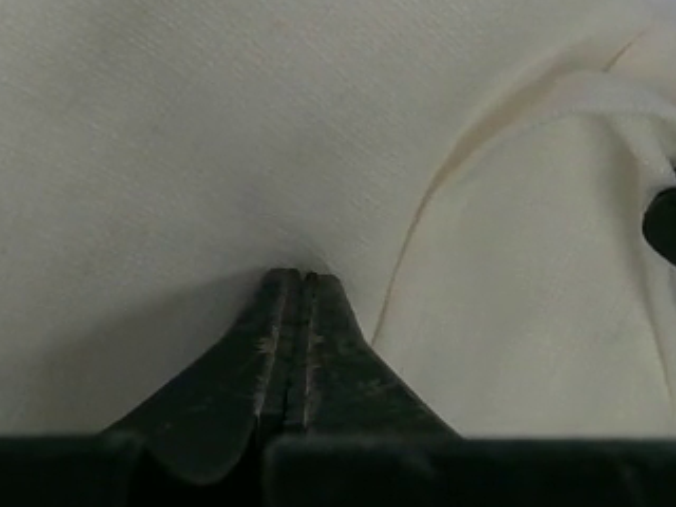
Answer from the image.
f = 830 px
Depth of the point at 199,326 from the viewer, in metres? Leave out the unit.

0.147

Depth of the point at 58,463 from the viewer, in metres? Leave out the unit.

0.034

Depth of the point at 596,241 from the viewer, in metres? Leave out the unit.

0.179

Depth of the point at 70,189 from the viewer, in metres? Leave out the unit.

0.128

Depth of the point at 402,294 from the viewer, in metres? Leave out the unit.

0.167

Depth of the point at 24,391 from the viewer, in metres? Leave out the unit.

0.134

